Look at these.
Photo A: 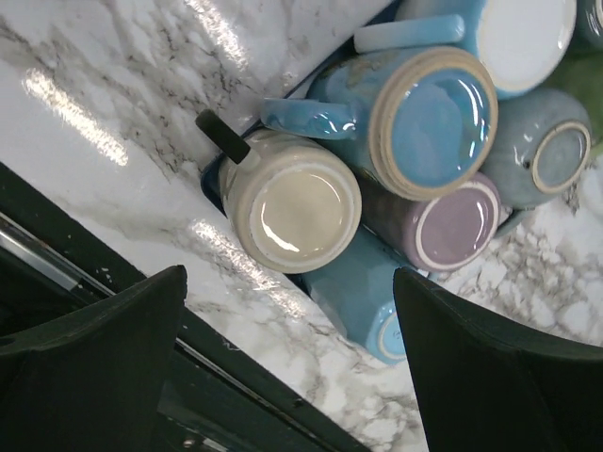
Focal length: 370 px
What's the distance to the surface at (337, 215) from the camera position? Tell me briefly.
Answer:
About 237 mm.
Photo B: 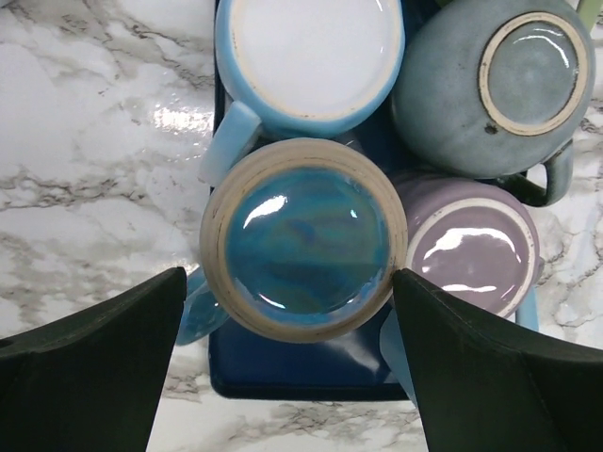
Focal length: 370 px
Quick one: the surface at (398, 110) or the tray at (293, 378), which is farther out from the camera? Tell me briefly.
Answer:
The tray at (293, 378).
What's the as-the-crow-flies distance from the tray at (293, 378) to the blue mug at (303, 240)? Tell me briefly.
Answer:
Straight line: 178 mm.
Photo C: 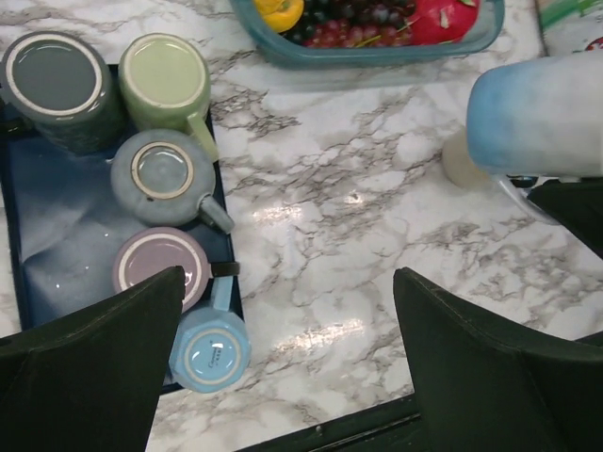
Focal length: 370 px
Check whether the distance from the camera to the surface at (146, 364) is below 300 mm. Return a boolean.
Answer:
True
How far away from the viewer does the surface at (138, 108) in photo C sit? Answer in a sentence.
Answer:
The surface at (138, 108) in photo C sits about 342 mm away.
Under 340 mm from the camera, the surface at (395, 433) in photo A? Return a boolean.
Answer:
False
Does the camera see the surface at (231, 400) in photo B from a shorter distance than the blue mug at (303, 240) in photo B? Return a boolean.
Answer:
False
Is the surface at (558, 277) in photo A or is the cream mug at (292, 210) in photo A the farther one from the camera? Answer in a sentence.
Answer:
The surface at (558, 277) in photo A is the more distant one.
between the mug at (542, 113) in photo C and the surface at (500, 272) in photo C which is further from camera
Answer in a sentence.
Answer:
The surface at (500, 272) in photo C is deeper.
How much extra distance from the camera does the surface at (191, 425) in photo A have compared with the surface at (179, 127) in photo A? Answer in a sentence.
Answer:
That's about 110 mm.
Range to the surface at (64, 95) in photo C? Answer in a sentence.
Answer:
I'd say 314 mm.
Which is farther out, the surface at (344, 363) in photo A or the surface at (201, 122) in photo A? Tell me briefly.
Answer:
Probably the surface at (344, 363) in photo A.
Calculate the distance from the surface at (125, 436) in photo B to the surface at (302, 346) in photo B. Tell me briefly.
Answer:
Around 184 mm, point to point.
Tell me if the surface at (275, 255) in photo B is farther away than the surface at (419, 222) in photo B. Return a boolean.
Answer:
False
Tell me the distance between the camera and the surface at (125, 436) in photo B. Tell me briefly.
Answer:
Estimated at 100 mm.
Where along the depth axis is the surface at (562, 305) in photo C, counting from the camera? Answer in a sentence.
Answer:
It's about 590 mm away.
